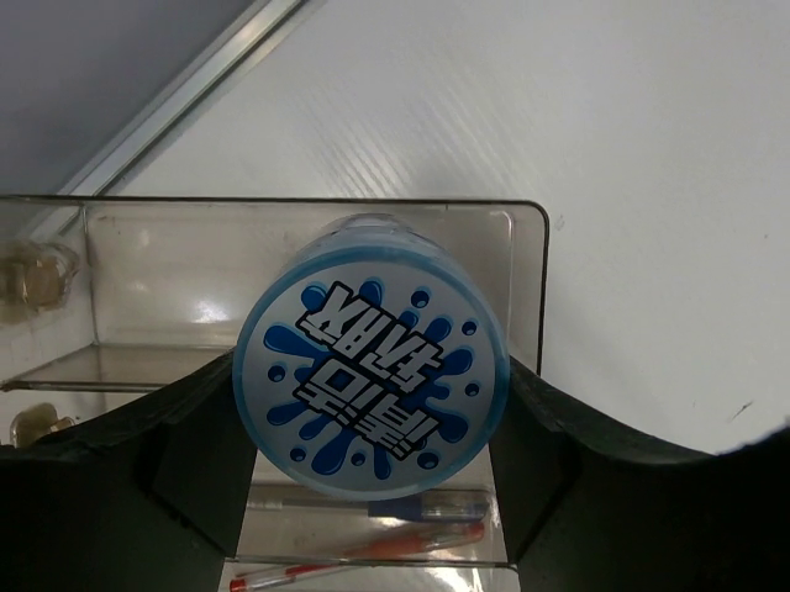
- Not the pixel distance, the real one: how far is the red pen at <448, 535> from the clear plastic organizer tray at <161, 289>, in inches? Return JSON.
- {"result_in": 8.1}
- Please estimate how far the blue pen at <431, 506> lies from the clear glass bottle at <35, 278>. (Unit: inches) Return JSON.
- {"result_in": 8.9}
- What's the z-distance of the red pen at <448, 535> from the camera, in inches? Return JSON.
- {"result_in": 10.6}
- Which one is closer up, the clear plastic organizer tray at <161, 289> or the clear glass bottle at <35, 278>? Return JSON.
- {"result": "clear glass bottle"}
